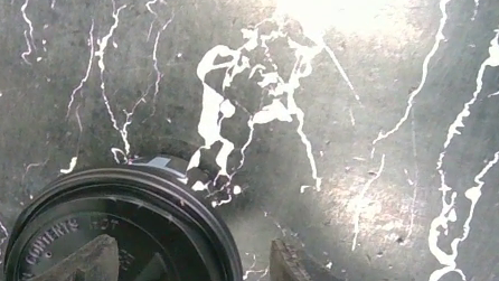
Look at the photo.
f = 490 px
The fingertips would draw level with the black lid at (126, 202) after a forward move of 0.6 in.
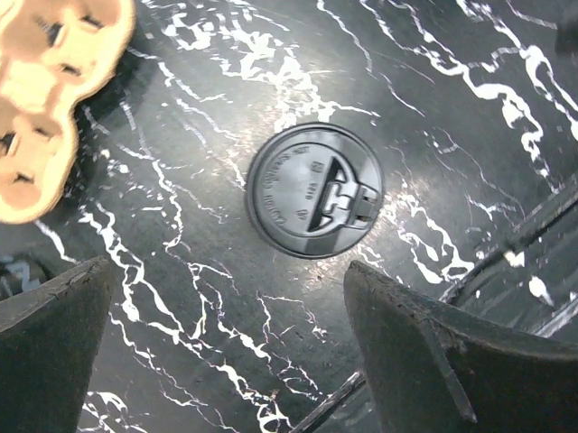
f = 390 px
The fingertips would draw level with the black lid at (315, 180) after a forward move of 3.7 in.
